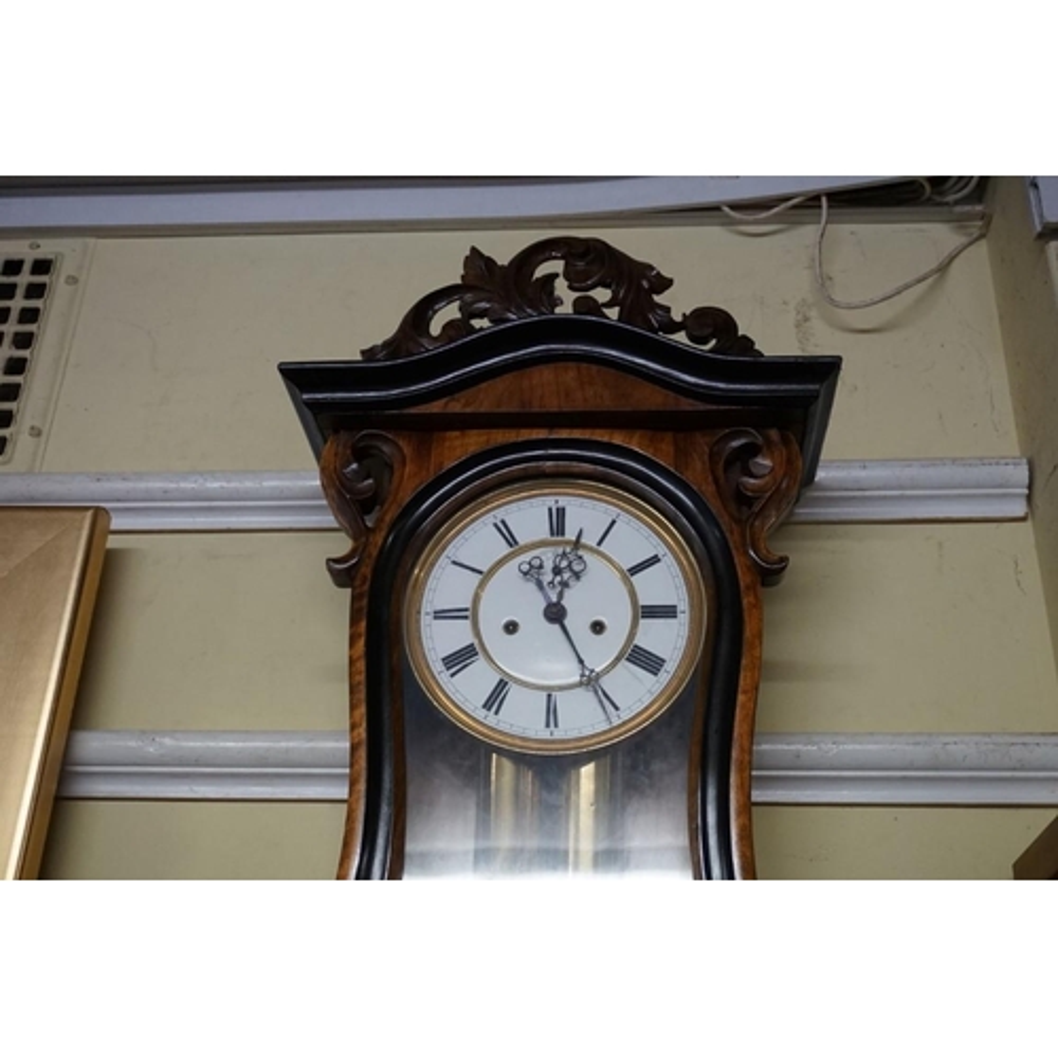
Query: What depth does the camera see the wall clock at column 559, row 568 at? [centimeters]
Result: ~141 cm.
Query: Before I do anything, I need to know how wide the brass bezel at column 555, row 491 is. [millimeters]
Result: ~201 mm.
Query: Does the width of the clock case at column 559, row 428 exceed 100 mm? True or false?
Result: True.
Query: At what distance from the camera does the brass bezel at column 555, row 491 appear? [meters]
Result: ~1.43 m.
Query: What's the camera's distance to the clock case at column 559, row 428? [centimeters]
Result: ~143 cm.
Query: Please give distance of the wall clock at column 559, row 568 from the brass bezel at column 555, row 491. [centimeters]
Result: ~5 cm.
